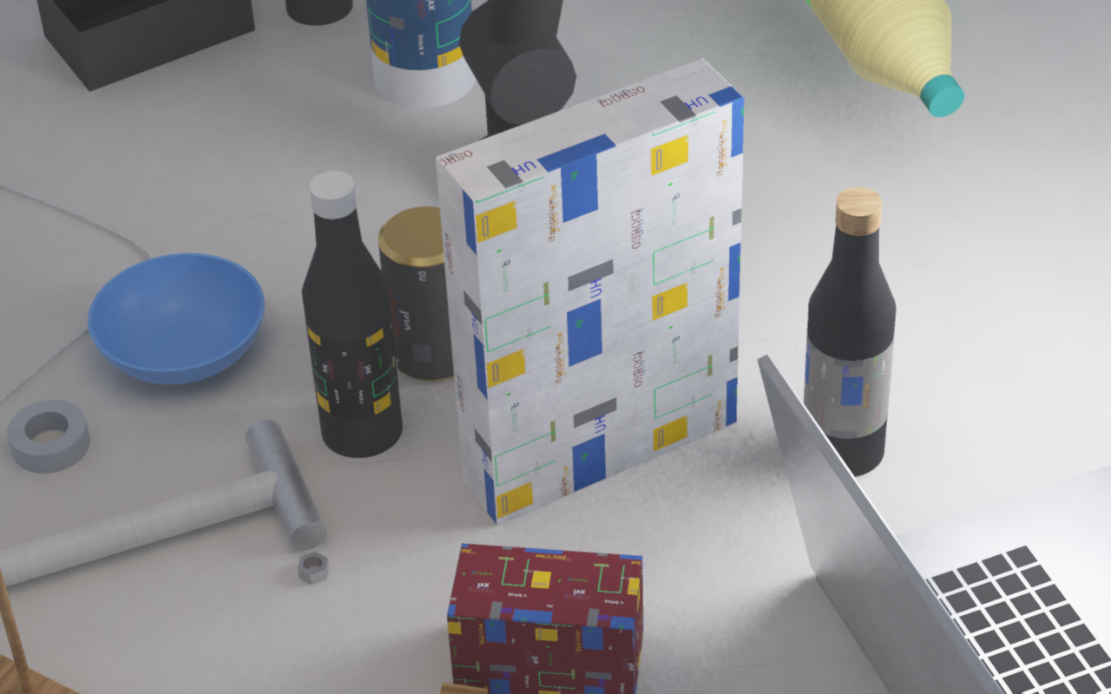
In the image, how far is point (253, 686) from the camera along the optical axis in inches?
64.16

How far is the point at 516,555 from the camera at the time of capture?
5.258ft

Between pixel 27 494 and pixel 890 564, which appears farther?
pixel 27 494

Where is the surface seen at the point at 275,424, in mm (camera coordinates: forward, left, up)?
(1778, 203, -56)

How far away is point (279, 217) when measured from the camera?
198.5 cm

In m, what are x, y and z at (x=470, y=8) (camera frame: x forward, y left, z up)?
(2.055, 0.072, 0.284)

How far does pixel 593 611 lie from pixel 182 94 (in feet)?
2.459

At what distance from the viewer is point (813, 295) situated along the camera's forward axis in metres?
1.674

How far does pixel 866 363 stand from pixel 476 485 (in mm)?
289

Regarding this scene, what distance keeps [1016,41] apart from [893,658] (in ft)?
2.517

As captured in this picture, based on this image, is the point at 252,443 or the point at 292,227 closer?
the point at 252,443

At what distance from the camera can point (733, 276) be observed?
1694 mm

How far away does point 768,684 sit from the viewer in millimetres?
1616

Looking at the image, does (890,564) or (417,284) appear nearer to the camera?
(890,564)

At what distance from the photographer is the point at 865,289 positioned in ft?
5.394

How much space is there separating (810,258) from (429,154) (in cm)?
33.6

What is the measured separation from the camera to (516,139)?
1.568 m
